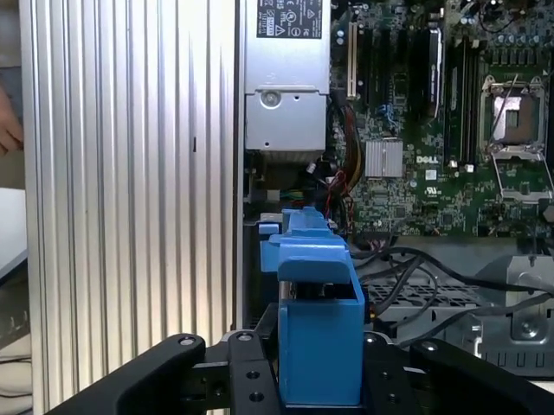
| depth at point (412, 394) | 8.7 cm |
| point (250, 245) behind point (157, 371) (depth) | 20.7 cm |
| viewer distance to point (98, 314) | 43.4 cm |
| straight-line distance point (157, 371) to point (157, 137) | 37.9 cm |
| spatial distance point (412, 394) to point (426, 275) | 38.1 cm |
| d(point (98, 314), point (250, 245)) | 26.3 cm |
